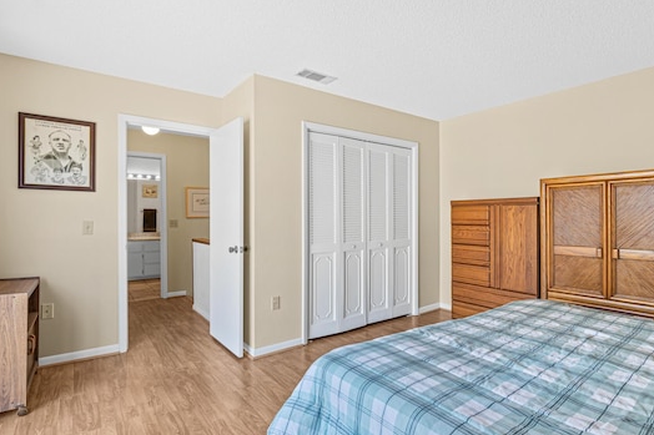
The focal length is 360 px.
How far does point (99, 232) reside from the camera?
3199mm

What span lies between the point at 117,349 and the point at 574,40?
437 cm

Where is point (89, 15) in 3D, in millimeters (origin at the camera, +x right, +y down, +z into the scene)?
(-1431, -1227, 2311)

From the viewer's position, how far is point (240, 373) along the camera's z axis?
2.84 m

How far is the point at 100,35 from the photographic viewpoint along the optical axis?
255 cm

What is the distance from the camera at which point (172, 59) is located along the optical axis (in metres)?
2.88

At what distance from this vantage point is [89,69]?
3.12 meters

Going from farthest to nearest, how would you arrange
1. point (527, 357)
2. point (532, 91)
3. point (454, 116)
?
point (454, 116), point (532, 91), point (527, 357)

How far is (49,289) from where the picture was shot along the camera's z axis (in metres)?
3.02

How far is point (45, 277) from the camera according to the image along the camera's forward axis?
301 cm

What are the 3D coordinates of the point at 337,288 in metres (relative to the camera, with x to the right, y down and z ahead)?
(0.12, 0.73, 3.64)

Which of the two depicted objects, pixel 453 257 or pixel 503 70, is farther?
pixel 453 257

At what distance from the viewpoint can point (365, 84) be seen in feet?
11.0

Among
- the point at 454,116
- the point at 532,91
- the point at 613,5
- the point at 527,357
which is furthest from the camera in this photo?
the point at 454,116

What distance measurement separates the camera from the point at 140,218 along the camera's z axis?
24.4 ft

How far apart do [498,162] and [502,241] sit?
105cm

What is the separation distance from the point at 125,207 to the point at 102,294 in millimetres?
769

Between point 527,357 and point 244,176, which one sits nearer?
point 527,357

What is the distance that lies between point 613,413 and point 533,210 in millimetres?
2410

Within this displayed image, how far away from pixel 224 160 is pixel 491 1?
8.07ft

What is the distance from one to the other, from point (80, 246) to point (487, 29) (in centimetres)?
352

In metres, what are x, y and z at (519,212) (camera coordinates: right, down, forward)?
(1.81, -0.05, 3.21)

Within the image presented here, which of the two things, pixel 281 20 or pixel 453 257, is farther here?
pixel 453 257
